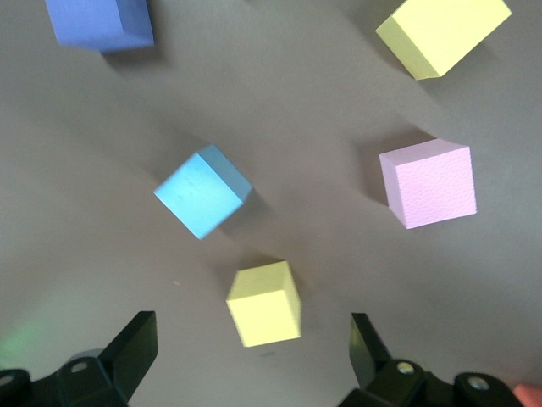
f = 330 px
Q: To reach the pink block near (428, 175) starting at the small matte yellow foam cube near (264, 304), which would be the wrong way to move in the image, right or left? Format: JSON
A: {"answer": "left"}
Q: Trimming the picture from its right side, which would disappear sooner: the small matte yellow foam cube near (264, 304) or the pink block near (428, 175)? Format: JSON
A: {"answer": "the pink block"}
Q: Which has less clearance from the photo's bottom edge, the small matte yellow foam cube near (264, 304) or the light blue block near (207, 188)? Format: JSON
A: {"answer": "the small matte yellow foam cube"}
